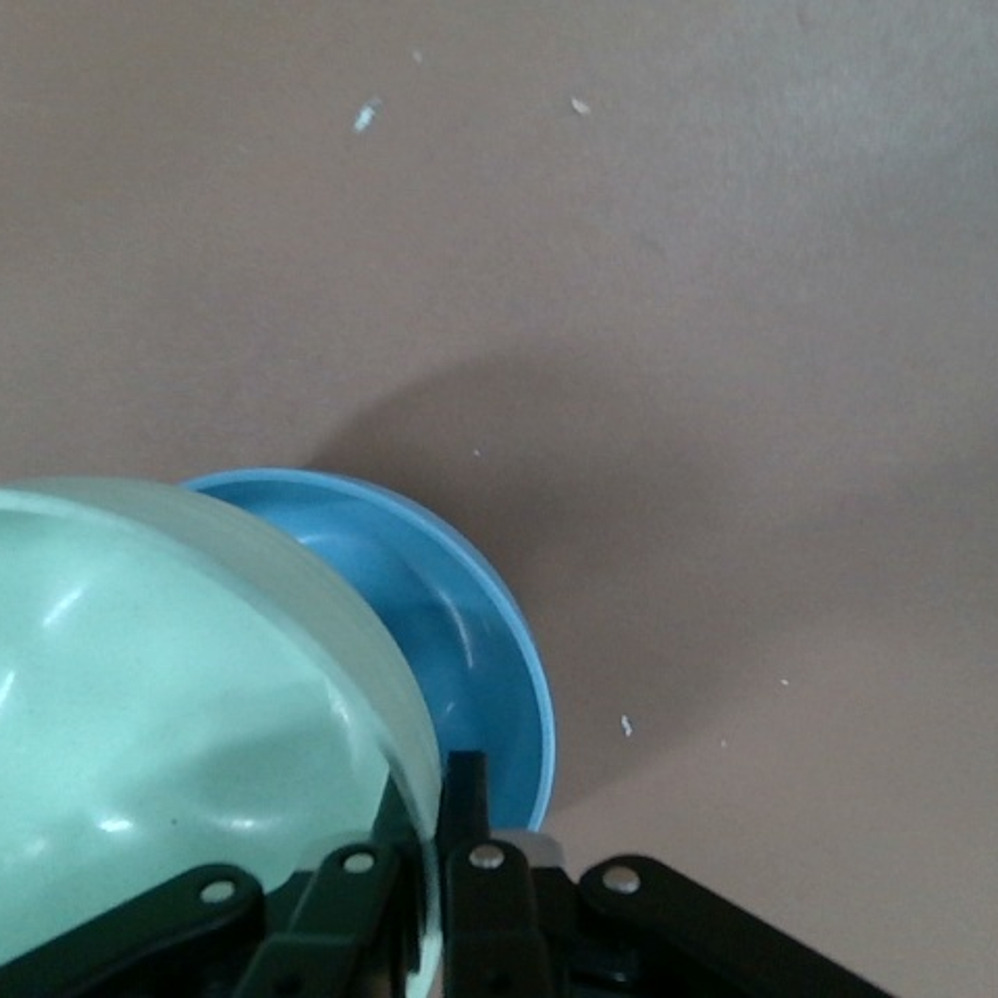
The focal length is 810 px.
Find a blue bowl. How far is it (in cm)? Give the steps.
Location: (448, 603)
Edges: (287, 468), (553, 763)
Size in pixels = √((553 - 287)² + (763 - 468)²) = 397 px
Physical size ≈ 10.1 cm
Distance = focal length · physical size / size in pixels = 810 · 10.1 / 397 = 20.6 cm
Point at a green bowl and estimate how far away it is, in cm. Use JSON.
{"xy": [94, 726], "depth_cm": 17.8}
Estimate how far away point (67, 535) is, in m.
0.163
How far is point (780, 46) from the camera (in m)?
0.194
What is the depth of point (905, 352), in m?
0.205
